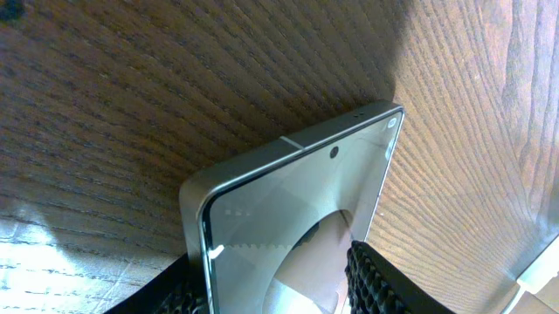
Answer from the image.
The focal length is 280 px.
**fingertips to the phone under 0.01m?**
no

